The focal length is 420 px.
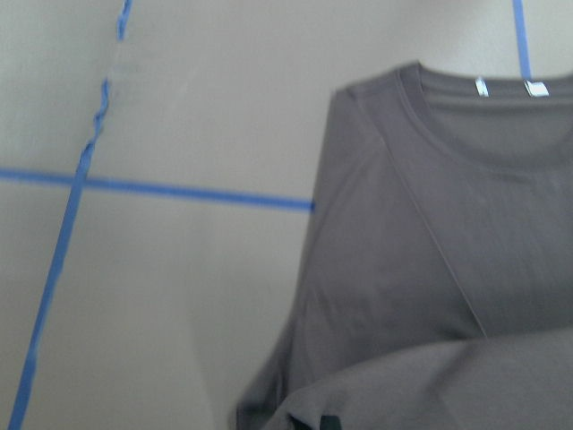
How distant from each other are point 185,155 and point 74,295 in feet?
0.47

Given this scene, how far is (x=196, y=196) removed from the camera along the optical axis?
13.95 inches

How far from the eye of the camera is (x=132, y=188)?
1.162ft

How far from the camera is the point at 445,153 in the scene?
14.73 inches

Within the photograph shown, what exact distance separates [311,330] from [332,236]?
77mm

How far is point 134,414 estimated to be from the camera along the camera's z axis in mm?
302

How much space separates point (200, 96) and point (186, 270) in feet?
0.53

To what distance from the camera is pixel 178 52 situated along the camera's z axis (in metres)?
0.40

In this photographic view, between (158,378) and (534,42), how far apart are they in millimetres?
469

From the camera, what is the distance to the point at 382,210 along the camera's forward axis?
1.166 ft

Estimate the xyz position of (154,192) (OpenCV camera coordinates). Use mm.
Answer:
(-112, -21, 354)

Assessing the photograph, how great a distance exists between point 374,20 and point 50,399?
1.436 ft

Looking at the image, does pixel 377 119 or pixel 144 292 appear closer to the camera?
pixel 144 292

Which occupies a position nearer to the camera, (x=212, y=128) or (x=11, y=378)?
(x=11, y=378)

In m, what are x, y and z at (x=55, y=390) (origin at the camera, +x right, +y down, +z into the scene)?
(-0.170, 0.127, 0.305)

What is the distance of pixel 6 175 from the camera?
1.157 ft

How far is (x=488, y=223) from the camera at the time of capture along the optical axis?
35.7 cm

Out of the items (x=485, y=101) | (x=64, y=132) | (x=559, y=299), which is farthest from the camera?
(x=485, y=101)

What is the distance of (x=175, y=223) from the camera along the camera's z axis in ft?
1.14

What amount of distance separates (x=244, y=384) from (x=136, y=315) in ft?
0.32

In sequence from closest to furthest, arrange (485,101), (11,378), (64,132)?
1. (11,378)
2. (64,132)
3. (485,101)

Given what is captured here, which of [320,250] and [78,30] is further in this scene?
[78,30]

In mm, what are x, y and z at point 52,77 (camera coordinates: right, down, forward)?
(-216, -129, 383)
